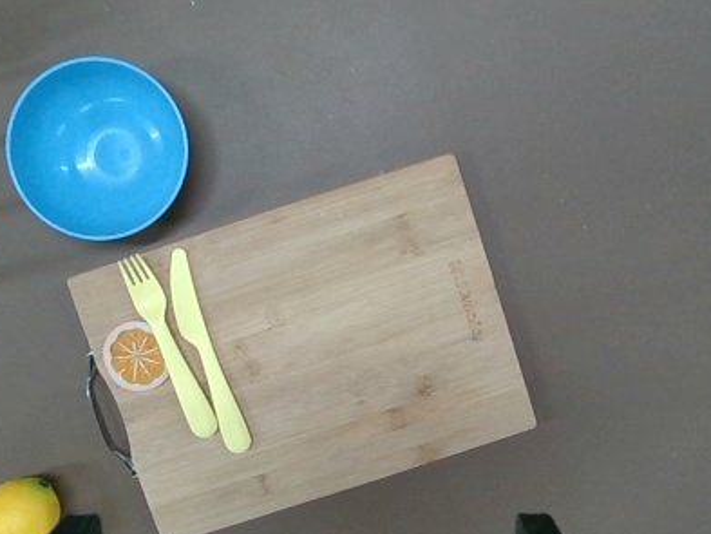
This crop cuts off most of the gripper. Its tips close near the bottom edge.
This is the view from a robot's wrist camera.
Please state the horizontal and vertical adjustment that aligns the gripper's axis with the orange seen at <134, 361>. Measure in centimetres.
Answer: 16.7 centimetres to the left, 5.0 centimetres down
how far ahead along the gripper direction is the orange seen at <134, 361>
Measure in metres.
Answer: 0.395 metres
